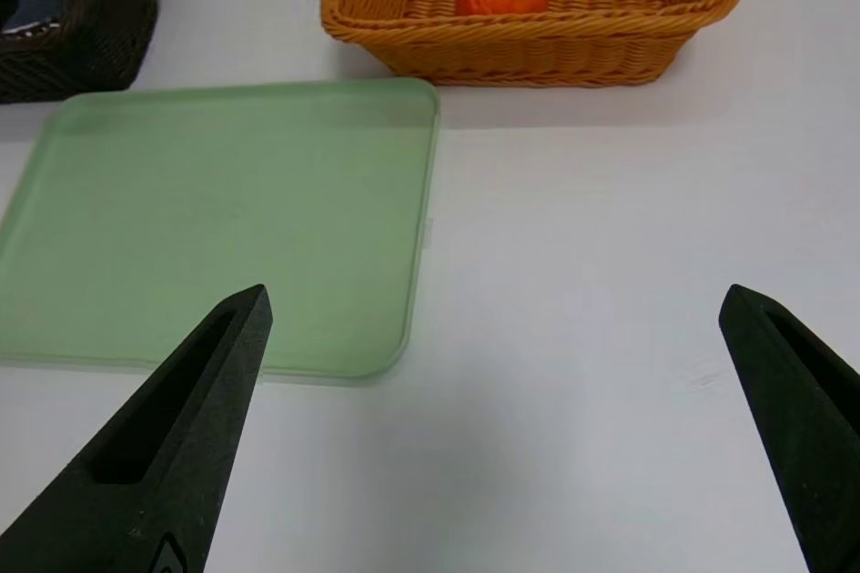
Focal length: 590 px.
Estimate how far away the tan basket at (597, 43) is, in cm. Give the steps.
Real span ~ 23.3 cm
Edge pixels: (350, 42), (684, 42)
Span in the image = 684 - 350 = 334 px
Distance from the camera = focal length * real span / span in the image = 590 * 23.3 / 334 = 41.2 cm
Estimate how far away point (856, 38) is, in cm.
44.8
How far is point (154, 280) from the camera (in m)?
0.466
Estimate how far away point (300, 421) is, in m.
0.402
